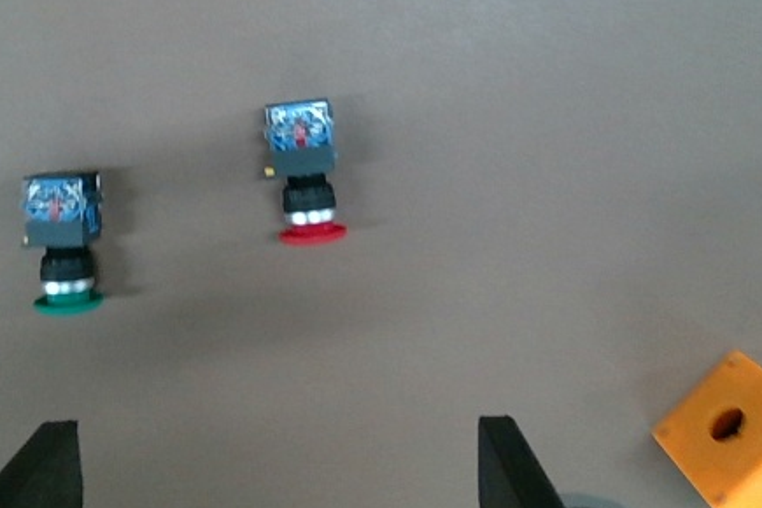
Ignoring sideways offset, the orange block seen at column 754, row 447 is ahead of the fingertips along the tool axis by 16.6 centimetres.
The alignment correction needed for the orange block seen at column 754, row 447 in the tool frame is 23.1 centimetres to the right and 9.5 centimetres down.
